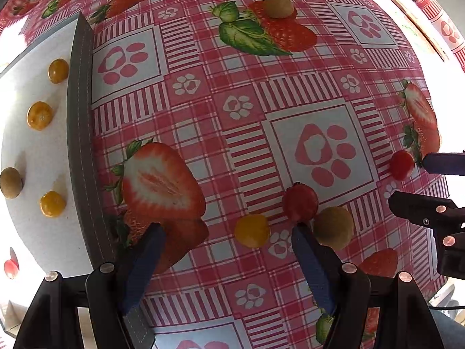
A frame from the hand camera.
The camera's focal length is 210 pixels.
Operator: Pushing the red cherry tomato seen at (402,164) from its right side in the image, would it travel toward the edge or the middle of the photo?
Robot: the middle
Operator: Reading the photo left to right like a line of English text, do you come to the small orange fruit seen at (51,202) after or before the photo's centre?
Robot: before
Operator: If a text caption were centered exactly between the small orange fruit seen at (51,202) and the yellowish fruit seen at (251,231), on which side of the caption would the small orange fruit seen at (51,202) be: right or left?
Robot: left
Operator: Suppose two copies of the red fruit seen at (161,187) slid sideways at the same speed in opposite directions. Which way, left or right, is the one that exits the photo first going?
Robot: left
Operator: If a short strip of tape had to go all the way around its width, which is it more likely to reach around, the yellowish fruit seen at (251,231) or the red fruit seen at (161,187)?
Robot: the yellowish fruit
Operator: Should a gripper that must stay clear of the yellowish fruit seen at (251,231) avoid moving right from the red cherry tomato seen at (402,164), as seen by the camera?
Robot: no
